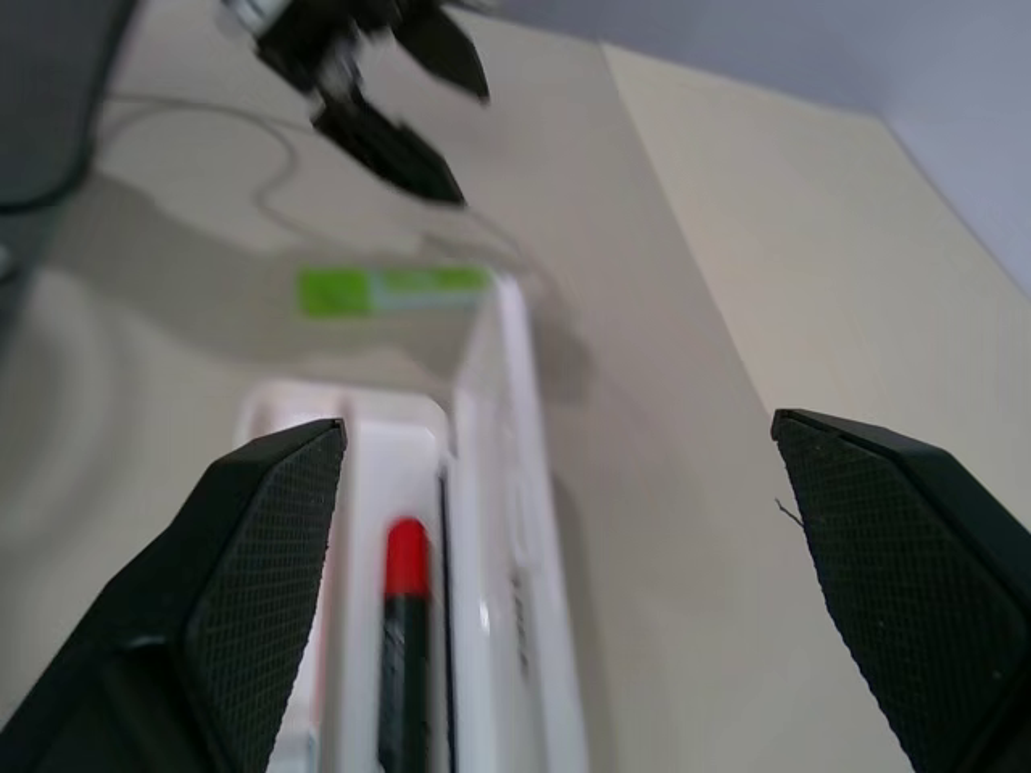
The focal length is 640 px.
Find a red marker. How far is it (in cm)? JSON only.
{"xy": [406, 588], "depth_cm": 23.6}
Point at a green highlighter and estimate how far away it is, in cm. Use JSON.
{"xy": [327, 290], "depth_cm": 33.5}
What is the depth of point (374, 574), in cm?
26.0
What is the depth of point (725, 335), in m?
0.428
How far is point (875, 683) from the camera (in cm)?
7.6
